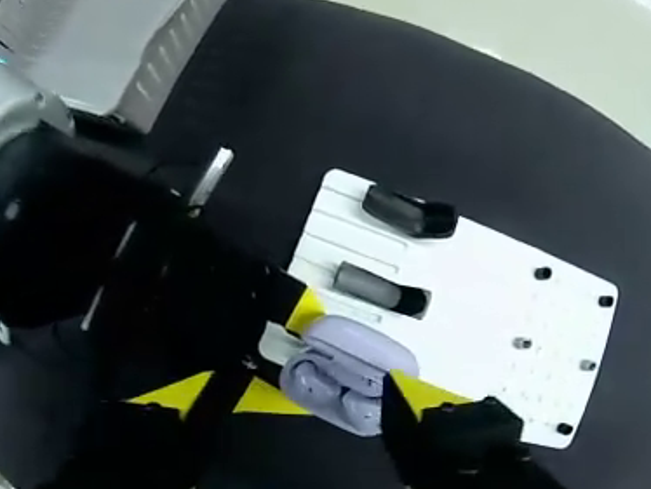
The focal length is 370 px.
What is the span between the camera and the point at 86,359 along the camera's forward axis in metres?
0.28

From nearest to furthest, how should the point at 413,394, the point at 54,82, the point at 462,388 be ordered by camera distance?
the point at 413,394 < the point at 462,388 < the point at 54,82

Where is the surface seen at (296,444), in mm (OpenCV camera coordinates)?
(-22, 160, 263)

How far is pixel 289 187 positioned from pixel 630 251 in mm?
345

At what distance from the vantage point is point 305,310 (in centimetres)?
15.0

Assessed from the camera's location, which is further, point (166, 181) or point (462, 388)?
point (166, 181)

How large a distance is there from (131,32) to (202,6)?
111 millimetres

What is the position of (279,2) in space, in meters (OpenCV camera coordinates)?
(-0.047, -0.260, 0.331)

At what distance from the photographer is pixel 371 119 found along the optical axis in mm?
304

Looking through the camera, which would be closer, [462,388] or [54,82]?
[462,388]

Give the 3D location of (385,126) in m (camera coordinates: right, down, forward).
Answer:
(0.052, -0.102, 0.303)

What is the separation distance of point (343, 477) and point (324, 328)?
0.671ft

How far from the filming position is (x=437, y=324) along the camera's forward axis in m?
0.27

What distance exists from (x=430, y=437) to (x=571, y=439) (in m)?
0.30

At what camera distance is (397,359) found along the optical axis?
5.19 inches

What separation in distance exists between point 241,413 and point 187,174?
0.21 m

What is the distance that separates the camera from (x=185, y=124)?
1.013ft

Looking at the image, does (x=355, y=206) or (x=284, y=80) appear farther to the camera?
(x=284, y=80)

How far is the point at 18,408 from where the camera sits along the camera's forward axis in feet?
0.88

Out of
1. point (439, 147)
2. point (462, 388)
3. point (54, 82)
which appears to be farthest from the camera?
point (54, 82)

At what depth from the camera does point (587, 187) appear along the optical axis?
0.29m

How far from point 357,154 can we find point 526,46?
0.25 meters

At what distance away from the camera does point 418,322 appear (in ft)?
0.89
